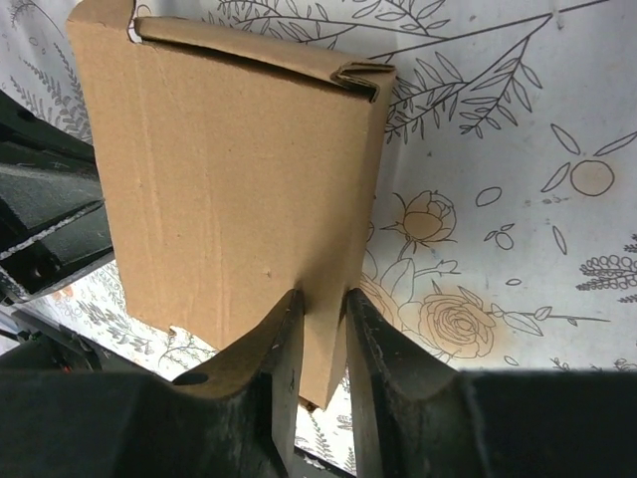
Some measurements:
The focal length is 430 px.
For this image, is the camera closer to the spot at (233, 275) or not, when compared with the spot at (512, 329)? No.
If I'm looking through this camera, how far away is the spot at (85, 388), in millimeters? 33
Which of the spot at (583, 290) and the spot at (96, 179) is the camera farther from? spot at (96, 179)
